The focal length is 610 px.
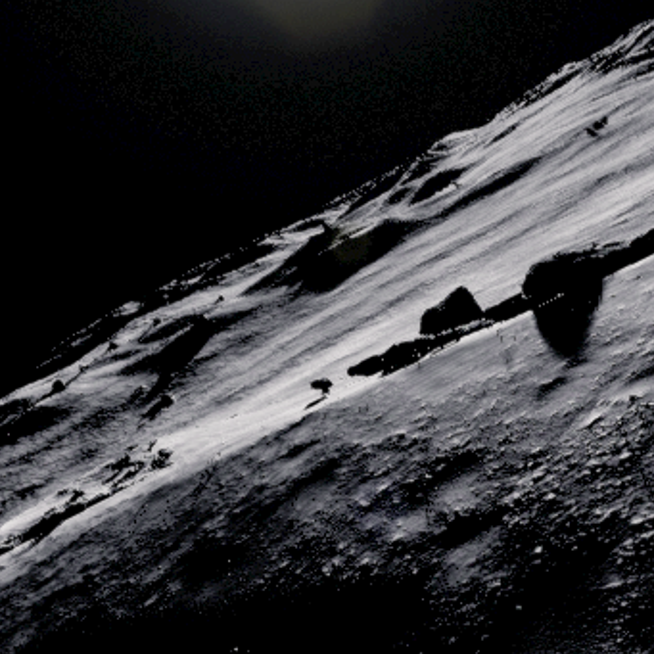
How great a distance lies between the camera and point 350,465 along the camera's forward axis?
747 centimetres

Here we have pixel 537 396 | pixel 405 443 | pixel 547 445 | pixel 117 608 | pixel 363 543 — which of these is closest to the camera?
pixel 547 445

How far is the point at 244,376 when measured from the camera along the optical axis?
79.9 meters

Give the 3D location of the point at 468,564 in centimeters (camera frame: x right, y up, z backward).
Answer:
(112, -187, -466)

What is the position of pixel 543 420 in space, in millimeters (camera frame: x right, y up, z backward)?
(2133, -929, -5846)

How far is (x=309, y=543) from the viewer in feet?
21.2

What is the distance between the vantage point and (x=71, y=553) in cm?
1177

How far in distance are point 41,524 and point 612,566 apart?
19.2m

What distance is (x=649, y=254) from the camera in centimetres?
849

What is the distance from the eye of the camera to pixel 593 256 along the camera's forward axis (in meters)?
8.58

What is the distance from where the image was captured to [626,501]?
408 cm

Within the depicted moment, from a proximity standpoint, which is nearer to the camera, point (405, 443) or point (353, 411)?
point (405, 443)

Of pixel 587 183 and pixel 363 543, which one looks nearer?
pixel 363 543

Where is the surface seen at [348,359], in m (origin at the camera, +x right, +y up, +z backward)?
(1.86, -2.77, -49.90)

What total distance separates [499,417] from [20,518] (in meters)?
38.3

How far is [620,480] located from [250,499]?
17.6ft

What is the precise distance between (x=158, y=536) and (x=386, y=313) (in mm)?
59128

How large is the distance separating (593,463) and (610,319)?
2771 mm

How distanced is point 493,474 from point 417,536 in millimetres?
909

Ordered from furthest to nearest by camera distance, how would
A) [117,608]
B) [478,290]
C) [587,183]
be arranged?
[587,183] > [478,290] > [117,608]

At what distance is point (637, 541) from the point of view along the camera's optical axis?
374cm

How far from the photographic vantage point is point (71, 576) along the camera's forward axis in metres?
10.5

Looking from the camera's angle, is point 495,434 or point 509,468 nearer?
point 509,468
